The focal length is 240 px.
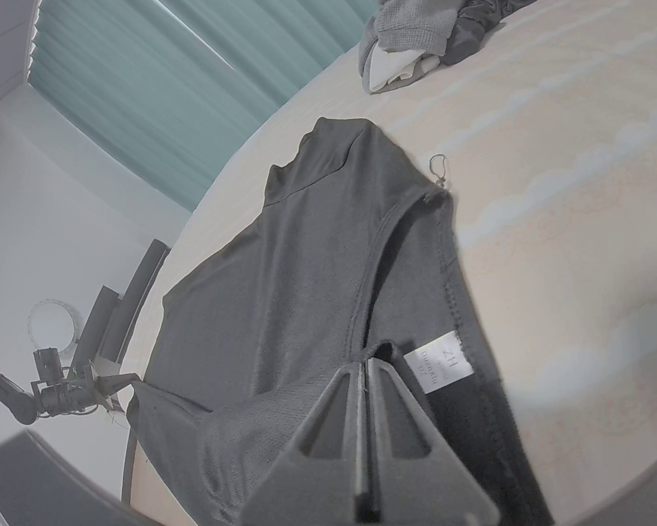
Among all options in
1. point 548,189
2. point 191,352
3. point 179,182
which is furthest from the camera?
point 179,182

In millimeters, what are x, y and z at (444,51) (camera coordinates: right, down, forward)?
(117, -222, 182)

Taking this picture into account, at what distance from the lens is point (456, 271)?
0.10 metres

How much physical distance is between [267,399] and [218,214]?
1.881ft

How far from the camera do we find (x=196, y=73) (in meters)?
1.30

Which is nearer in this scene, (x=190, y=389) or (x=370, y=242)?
(x=370, y=242)

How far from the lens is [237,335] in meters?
0.22

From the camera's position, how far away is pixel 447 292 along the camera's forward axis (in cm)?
10.1

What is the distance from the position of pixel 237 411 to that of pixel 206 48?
75.54 inches

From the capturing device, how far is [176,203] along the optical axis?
237.2 centimetres

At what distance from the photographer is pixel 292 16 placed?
96.8cm

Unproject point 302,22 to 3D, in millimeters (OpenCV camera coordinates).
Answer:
(-191, -1331, 994)

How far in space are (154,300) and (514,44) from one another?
3.495ft

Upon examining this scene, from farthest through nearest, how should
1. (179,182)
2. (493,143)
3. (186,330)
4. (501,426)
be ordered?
(179,182) → (186,330) → (493,143) → (501,426)

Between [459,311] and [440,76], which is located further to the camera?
[440,76]

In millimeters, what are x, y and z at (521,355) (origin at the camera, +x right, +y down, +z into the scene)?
(68, 35, 70)

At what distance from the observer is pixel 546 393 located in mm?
58

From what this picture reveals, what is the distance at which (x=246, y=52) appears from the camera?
1.17 m

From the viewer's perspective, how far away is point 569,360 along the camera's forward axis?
0.06 meters

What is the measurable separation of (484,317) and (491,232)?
0.04 m

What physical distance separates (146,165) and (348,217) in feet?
8.77

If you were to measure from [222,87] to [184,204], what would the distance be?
56.62 inches

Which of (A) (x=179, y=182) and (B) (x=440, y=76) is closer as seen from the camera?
(B) (x=440, y=76)
